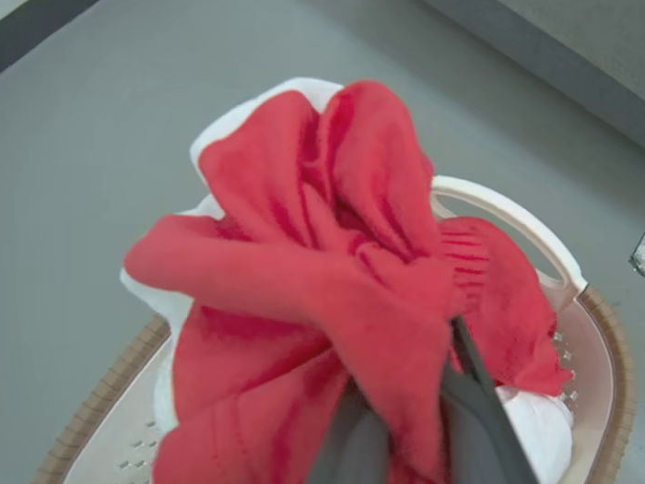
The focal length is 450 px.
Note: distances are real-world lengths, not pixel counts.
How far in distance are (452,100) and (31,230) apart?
1.435 ft

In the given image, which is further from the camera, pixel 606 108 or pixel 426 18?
pixel 426 18

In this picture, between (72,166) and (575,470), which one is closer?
(575,470)

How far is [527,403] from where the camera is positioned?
0.663ft

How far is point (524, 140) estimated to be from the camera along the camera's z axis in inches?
17.84

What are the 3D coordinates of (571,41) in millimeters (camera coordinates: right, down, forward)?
(203, -167, 348)

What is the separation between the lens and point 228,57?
530mm

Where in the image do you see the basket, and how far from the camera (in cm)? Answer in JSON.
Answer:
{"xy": [611, 372], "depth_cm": 22.2}

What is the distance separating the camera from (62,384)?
415mm

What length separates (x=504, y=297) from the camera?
0.732ft

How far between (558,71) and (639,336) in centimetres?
25.8

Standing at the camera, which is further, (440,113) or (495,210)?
(440,113)

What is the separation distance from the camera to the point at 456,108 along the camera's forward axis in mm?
476

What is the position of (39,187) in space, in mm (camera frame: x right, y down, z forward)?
(-273, -51, 492)

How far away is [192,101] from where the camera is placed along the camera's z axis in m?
0.512

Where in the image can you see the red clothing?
[307, 234]

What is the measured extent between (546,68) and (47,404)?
1.752 ft

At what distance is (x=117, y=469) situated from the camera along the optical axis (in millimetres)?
262

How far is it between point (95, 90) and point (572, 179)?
509 mm
